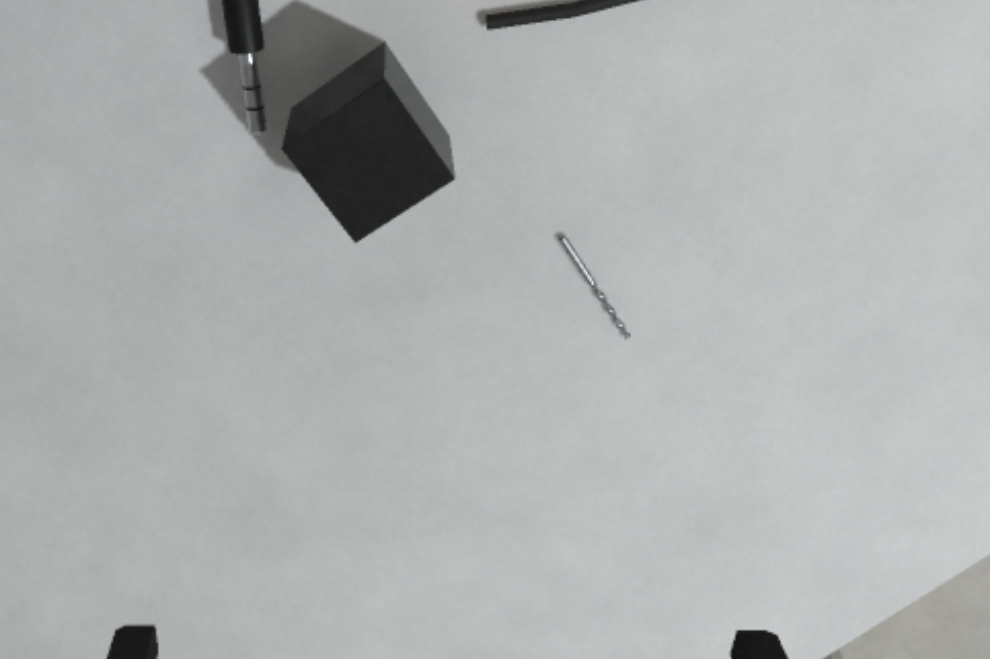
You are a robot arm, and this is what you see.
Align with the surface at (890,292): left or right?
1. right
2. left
1.
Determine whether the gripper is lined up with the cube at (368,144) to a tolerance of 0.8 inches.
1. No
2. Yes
1.
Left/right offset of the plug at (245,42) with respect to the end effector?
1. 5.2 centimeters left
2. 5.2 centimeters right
1.
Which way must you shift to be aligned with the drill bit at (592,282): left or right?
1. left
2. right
2.
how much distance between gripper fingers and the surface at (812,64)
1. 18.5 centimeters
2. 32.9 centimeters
2.
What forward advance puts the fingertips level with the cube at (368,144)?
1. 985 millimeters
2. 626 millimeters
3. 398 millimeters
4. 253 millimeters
4.
